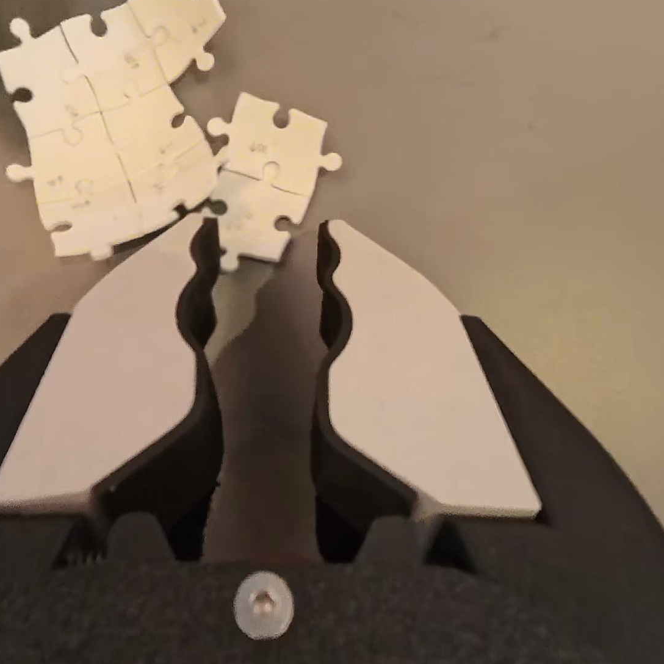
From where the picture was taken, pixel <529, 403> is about 8.3 cm away.
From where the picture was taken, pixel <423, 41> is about 15.6 cm away.
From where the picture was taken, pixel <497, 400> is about 8.3 cm away.
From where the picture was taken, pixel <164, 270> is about 9.9 cm away.
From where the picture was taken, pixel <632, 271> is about 15.7 cm away.
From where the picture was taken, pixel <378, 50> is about 15.5 cm away.
